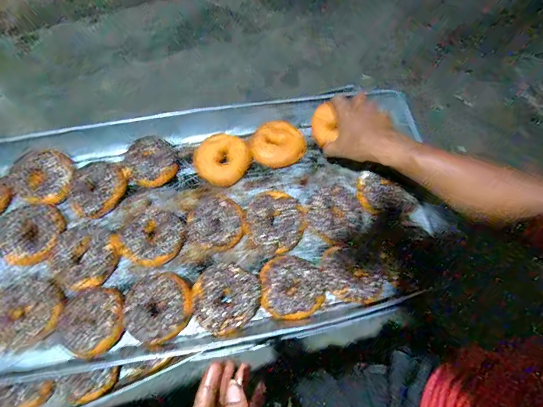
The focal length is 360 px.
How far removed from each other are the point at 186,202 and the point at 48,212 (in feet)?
0.739

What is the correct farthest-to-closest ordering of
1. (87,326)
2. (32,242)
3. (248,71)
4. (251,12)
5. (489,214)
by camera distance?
(248,71), (251,12), (32,242), (87,326), (489,214)

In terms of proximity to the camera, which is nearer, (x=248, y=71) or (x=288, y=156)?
(x=288, y=156)

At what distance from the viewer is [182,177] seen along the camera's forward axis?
0.639 meters

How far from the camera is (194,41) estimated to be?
1.142 metres

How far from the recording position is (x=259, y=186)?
24.85 inches

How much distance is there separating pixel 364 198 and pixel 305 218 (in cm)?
11.3

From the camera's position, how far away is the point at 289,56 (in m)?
1.104

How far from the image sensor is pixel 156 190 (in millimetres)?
629

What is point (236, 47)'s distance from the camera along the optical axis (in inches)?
44.55

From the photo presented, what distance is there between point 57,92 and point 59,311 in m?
0.910

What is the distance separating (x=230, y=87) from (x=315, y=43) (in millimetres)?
334

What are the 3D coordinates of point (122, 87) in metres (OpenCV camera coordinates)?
(-0.501, -0.393, 1.203)

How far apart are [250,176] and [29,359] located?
0.424 m

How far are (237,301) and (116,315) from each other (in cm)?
17.2

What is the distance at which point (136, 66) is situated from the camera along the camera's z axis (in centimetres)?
118.0

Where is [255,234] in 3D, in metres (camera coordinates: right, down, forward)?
(-0.025, 0.049, 0.560)

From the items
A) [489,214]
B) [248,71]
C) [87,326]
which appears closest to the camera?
[489,214]

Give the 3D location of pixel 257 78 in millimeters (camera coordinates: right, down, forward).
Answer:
(-46, -417, 1193)

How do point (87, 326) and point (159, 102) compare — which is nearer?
point (87, 326)

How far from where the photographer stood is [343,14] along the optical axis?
912 millimetres

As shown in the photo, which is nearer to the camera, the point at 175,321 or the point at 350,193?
the point at 175,321

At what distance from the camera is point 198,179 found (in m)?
0.633
